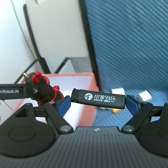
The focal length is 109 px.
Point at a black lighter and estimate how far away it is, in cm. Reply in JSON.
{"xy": [98, 99], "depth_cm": 13.5}
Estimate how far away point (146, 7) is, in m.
0.257
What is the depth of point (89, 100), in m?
0.135
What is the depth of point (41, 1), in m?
0.335
